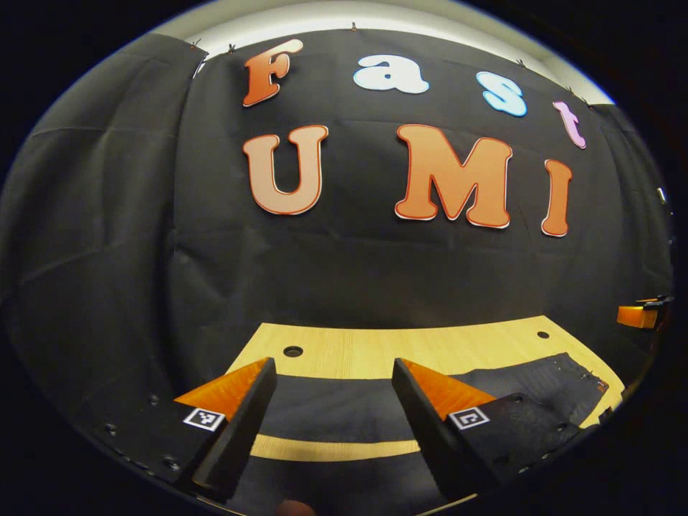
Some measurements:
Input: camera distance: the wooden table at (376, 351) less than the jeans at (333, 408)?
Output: no
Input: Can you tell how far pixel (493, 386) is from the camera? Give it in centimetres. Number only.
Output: 36.2
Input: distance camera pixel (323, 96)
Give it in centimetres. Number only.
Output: 60.9
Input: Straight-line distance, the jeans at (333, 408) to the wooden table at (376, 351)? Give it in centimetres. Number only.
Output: 23.9
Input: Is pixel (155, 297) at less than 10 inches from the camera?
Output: no
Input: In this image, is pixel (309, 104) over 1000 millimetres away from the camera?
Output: no
